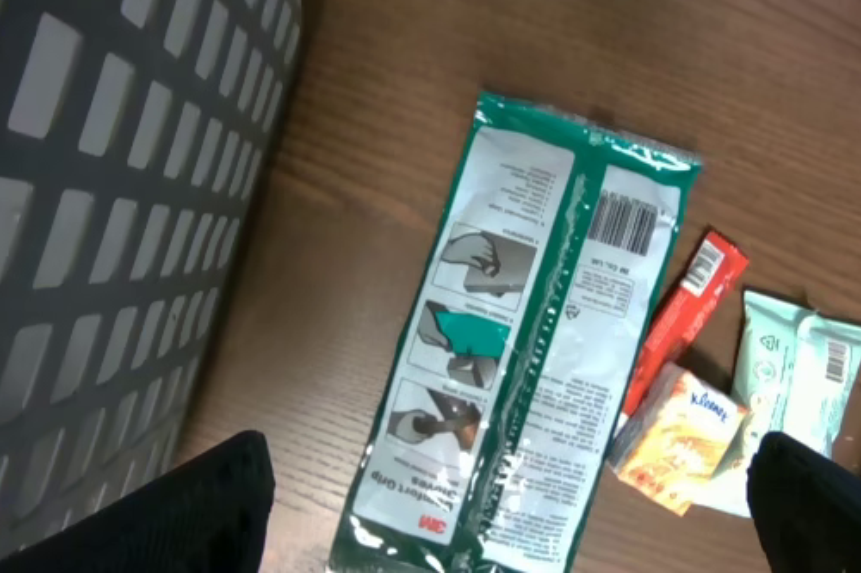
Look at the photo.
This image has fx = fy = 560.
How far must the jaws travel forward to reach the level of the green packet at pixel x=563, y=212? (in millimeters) 235 mm
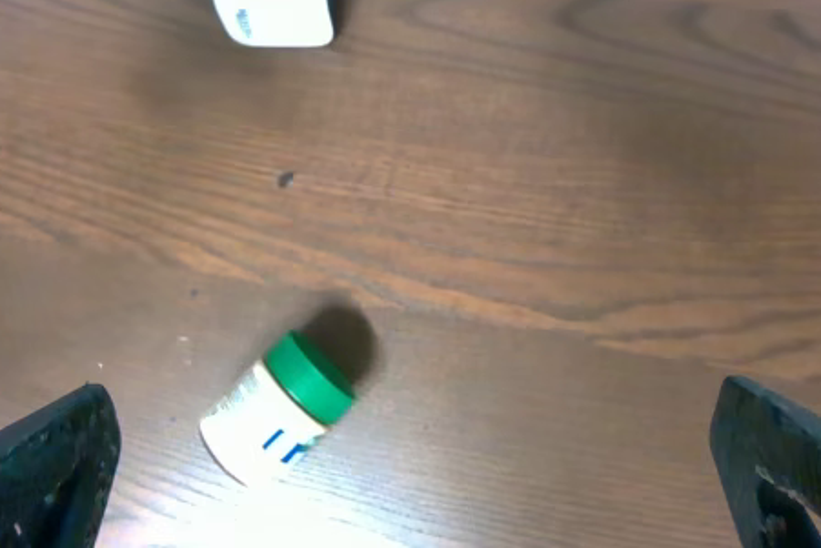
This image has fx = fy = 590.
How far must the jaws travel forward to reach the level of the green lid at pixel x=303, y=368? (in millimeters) 231 mm
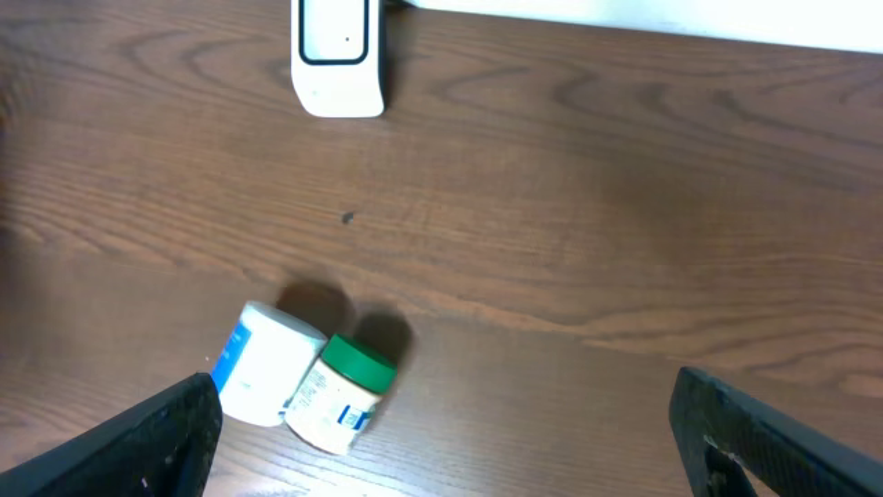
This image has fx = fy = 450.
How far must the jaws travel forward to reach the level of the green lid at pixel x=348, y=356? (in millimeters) 234 mm
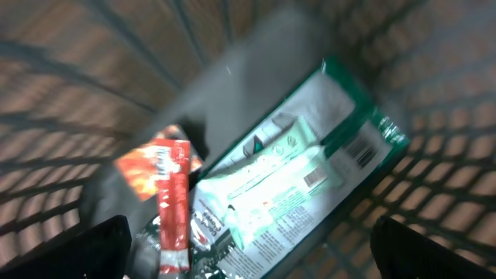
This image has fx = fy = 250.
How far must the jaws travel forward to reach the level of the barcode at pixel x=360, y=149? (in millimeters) 186 mm
